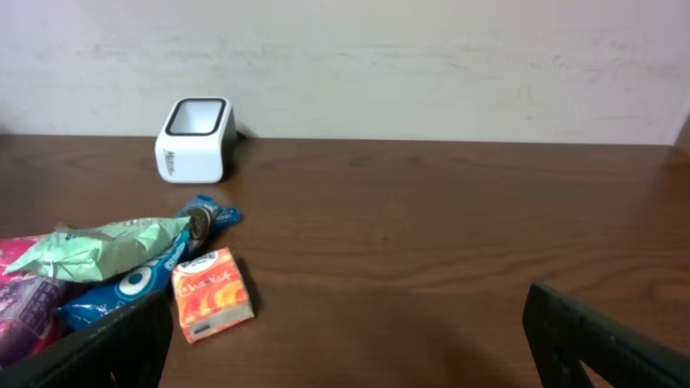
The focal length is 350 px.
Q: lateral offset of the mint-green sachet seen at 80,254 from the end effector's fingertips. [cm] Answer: Left 18.8 centimetres
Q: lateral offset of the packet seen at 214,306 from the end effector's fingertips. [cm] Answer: Left 9.7 centimetres
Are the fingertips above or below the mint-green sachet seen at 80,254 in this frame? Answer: Below
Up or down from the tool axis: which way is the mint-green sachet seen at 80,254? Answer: Down
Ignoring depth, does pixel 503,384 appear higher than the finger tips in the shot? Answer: Nope
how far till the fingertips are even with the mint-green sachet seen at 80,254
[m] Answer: 0.134 metres
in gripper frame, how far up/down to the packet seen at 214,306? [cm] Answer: Down 11.7 centimetres
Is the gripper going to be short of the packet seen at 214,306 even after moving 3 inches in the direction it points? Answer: Yep
